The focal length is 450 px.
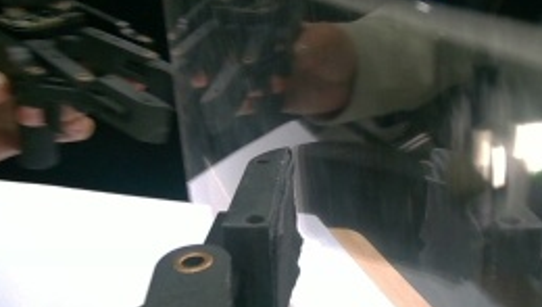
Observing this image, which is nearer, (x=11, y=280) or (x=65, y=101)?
(x=65, y=101)

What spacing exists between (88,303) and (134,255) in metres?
0.09

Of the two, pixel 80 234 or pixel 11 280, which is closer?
pixel 11 280

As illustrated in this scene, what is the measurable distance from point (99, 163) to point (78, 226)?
62.7cm

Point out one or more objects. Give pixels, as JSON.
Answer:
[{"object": "panel", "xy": [428, 147]}]

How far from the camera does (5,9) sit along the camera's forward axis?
27.6cm

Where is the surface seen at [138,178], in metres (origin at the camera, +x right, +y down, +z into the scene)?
(-0.322, 0.062, 1.167)

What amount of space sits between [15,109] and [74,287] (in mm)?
197

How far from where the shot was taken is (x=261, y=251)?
0.240 feet

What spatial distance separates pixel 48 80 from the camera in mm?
248

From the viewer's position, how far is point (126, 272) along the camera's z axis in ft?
1.57

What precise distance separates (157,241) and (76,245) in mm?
88

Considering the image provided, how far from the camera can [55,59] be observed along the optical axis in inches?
10.17

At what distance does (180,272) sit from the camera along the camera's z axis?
2.65 inches

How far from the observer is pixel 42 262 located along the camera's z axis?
0.46m

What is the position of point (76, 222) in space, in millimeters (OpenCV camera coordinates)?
(-214, 77, 532)

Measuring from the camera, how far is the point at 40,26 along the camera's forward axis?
0.28 m
